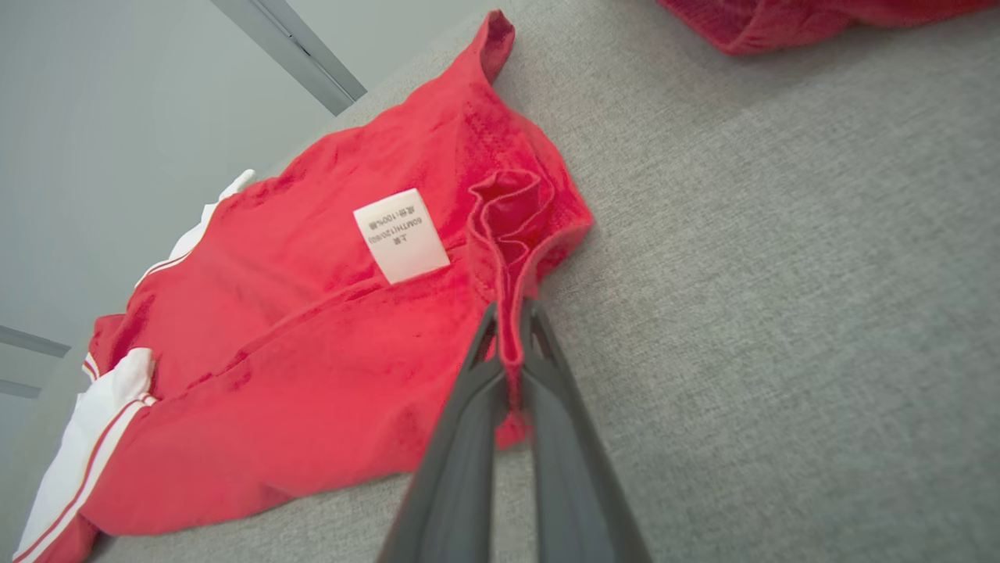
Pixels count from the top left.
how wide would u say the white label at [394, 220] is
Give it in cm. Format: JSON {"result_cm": 2.7}
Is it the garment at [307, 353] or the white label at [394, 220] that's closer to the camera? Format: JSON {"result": "white label"}
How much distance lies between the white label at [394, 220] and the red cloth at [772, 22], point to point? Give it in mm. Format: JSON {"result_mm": 146}
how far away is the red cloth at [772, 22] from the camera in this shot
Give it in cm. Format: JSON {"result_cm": 12.2}
